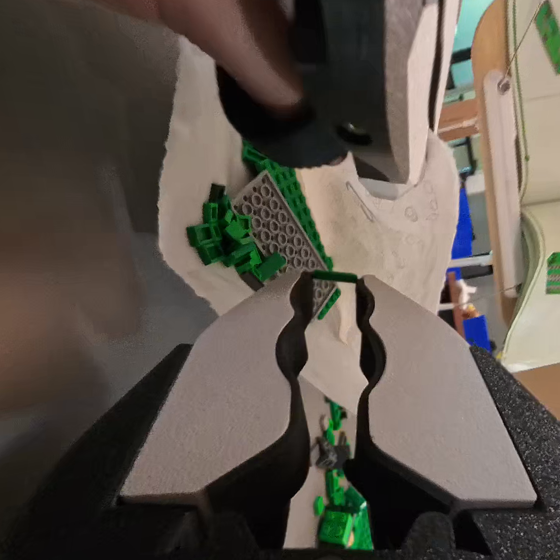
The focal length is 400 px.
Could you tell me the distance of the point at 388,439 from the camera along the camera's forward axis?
2.66 inches

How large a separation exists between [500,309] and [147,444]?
16.82 inches

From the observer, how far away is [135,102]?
157 millimetres

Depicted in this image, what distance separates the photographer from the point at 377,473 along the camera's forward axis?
0.07 metres

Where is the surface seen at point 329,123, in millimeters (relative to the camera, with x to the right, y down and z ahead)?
(11, -30, 80)

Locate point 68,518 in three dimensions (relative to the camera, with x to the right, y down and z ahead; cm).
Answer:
(-3.1, 3.6, 6.2)

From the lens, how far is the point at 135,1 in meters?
0.07

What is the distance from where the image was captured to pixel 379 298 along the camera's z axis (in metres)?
0.11

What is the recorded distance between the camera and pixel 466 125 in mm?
2541

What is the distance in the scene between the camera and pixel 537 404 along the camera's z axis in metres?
0.07

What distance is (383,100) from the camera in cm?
6.9

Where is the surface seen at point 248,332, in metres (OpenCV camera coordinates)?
(-0.006, 0.014, 0.098)

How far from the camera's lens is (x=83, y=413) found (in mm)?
112
